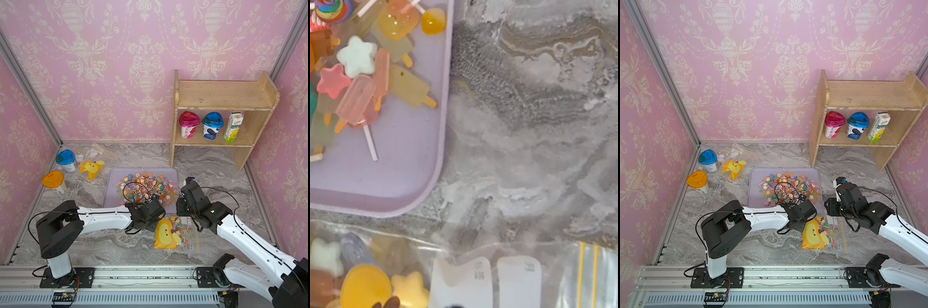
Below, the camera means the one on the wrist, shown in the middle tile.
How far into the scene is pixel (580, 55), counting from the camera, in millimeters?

235 mm

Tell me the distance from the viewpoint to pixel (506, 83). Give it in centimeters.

23.4 cm

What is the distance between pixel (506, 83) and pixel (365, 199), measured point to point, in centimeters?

10.2 cm

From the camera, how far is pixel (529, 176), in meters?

0.232 m

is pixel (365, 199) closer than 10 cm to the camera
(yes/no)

No

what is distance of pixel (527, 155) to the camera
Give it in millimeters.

233 mm

